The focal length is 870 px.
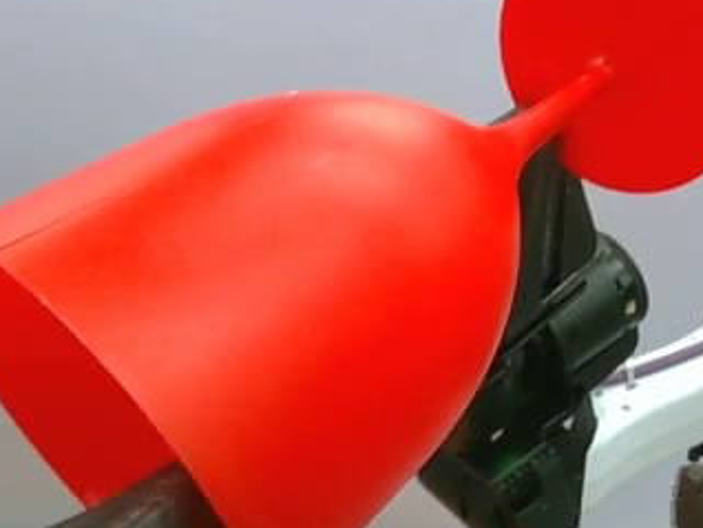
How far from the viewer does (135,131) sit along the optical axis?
31.00 inches

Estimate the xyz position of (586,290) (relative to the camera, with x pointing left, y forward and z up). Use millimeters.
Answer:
(-110, 397, -12)

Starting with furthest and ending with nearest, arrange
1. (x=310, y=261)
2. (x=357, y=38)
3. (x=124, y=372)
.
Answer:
(x=357, y=38)
(x=310, y=261)
(x=124, y=372)

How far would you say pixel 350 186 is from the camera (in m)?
0.143

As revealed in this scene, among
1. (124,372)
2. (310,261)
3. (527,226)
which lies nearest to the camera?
(124,372)

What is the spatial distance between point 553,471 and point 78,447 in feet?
0.934

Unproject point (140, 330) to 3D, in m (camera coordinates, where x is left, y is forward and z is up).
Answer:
(0.027, 0.114, -0.009)

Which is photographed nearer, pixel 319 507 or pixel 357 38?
pixel 319 507

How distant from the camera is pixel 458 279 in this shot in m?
0.148

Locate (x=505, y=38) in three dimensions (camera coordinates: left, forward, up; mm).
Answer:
(-42, 239, 61)

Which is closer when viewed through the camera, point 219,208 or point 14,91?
point 219,208

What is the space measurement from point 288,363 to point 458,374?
1.52 inches

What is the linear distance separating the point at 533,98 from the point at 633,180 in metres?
0.036

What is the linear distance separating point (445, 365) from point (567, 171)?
0.141 meters

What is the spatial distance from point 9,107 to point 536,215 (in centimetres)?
62.3

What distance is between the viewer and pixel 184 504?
0.116 meters

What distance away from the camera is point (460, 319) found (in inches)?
5.81

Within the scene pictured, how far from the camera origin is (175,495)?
118 millimetres

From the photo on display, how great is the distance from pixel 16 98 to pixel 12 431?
0.326m

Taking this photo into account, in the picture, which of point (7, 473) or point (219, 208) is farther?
point (7, 473)

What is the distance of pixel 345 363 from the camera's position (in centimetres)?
12.8

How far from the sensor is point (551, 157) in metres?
0.258

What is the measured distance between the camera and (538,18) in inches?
9.02
